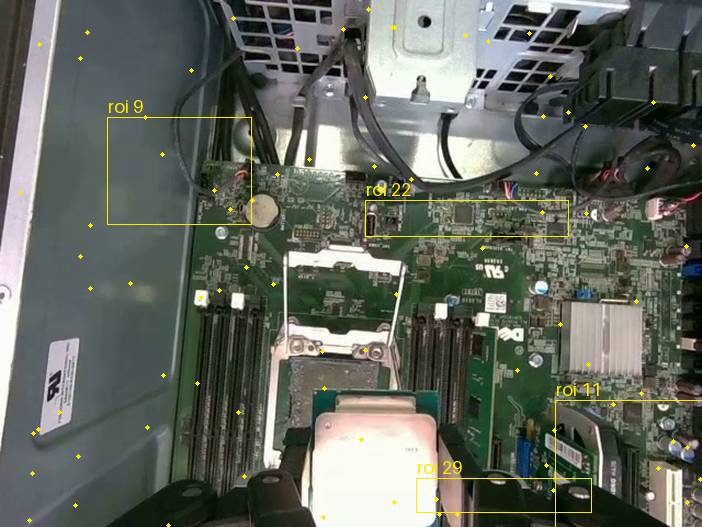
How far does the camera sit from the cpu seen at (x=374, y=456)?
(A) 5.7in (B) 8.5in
(A)

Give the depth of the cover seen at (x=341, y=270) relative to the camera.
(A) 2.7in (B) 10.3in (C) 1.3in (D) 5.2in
(B)

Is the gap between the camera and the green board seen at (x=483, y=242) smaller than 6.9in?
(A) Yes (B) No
(B)

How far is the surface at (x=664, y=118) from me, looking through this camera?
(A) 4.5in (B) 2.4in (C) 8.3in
(C)

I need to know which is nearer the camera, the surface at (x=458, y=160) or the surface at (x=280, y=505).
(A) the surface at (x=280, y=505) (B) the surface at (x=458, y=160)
(A)

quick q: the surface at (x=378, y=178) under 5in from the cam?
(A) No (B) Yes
(A)

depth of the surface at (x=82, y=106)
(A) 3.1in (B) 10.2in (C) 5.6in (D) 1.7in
(C)

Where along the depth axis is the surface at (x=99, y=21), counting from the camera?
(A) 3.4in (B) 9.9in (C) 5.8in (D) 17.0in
(C)

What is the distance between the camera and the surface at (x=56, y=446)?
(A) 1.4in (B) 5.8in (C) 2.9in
(B)

